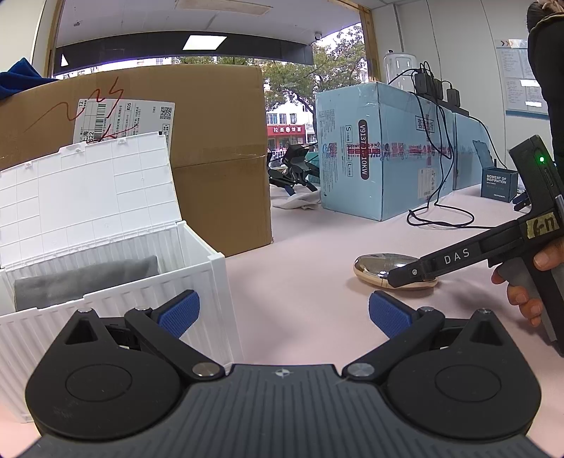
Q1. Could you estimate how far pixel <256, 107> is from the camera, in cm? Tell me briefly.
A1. Seen from the camera, pixel <256, 107> lies at a depth of 34.7 centimetres.

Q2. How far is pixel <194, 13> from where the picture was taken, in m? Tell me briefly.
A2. The distance between the lens and pixel <194, 13> is 2.296 metres.

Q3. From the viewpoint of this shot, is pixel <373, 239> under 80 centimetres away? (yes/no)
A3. yes

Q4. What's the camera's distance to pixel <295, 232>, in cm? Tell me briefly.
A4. The camera sees pixel <295, 232> at a depth of 47.2 centimetres.

